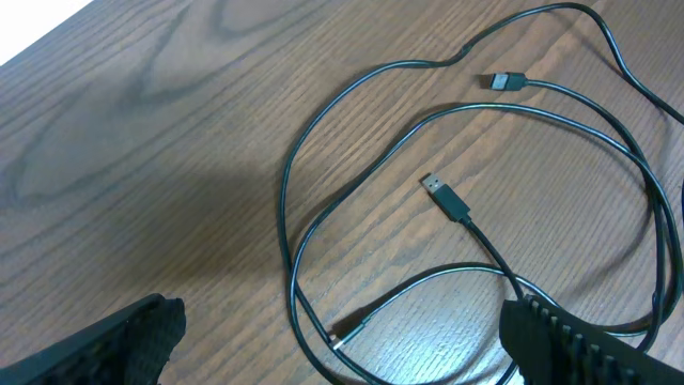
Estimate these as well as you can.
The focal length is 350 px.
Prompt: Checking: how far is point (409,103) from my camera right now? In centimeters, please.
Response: 28.7 cm

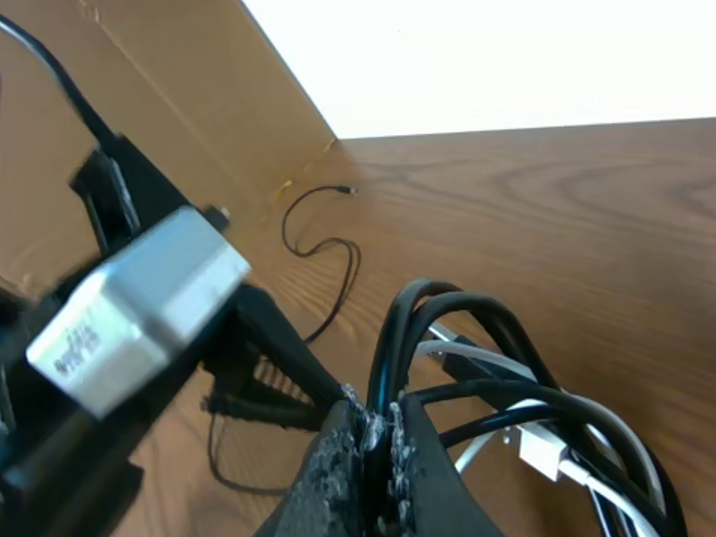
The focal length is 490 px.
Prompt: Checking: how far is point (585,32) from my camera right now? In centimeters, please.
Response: 46.6 cm

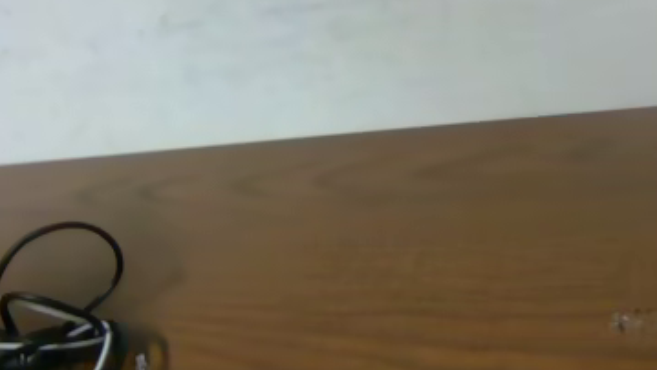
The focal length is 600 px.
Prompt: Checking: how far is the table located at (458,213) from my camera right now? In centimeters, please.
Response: 45.8 cm

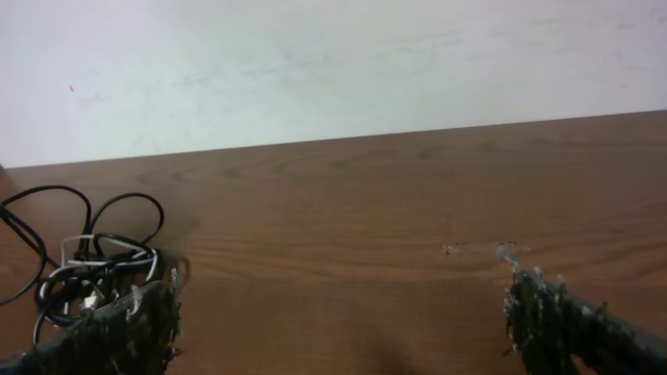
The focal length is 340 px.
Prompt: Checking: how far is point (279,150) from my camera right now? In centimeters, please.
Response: 62.5 cm

